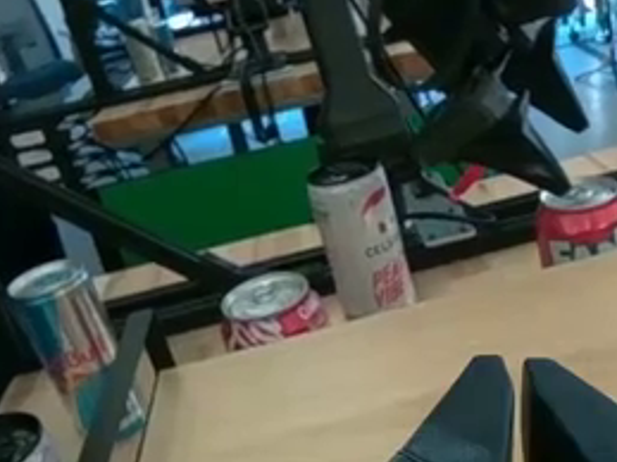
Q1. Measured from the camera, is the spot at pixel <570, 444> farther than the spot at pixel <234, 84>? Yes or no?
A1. no

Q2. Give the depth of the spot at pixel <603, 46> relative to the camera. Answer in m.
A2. 4.476 metres

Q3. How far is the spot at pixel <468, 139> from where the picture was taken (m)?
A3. 0.414 metres

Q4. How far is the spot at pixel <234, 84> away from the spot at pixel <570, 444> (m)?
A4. 1.962 metres

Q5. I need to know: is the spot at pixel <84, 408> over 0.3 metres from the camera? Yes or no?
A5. yes

